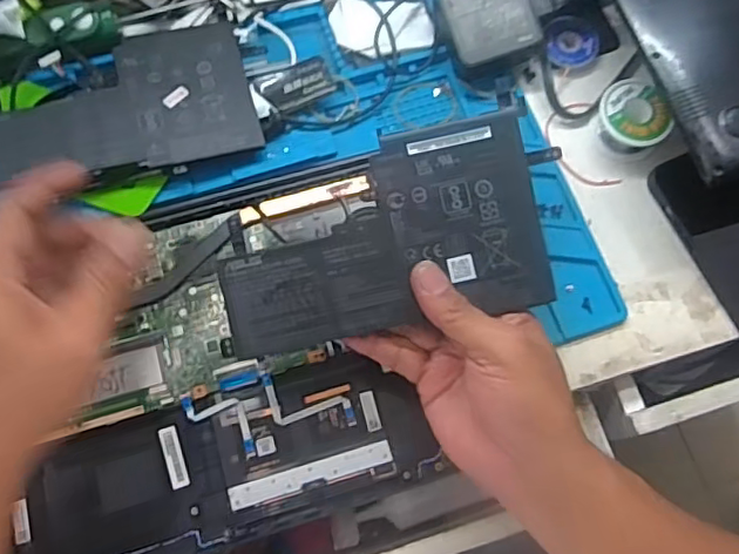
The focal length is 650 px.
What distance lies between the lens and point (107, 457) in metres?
0.413

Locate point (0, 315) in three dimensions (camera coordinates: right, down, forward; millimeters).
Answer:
(-166, 17, 294)

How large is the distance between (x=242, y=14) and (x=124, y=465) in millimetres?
347

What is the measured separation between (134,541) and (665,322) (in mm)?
382

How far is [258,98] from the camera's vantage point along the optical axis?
1.607ft

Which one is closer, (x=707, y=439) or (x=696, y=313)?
(x=696, y=313)

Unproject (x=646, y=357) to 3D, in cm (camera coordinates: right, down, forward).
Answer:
(19.3, 5.6, 45.5)

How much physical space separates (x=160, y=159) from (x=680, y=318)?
0.384 metres

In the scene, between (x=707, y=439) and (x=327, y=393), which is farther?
(x=707, y=439)

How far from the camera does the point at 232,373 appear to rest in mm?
430

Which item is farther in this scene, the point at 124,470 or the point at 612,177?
the point at 612,177

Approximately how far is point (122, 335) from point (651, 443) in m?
1.025

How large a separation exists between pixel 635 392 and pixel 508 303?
15.3cm

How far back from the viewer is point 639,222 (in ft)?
1.591

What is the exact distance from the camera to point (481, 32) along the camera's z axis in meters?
0.486

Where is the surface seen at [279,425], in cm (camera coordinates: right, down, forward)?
(-5.8, 9.6, 42.2)

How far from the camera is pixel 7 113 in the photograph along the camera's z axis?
1.494ft

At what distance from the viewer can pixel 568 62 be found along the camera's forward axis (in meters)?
0.516

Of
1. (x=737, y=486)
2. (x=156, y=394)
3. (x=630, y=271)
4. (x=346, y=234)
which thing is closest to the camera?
(x=346, y=234)

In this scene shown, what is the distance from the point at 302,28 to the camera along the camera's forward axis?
20.63 inches

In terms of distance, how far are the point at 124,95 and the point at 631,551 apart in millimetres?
437

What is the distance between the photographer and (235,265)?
0.373 metres

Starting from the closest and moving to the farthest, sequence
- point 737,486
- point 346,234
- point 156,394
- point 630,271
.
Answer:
point 346,234 < point 156,394 < point 630,271 < point 737,486
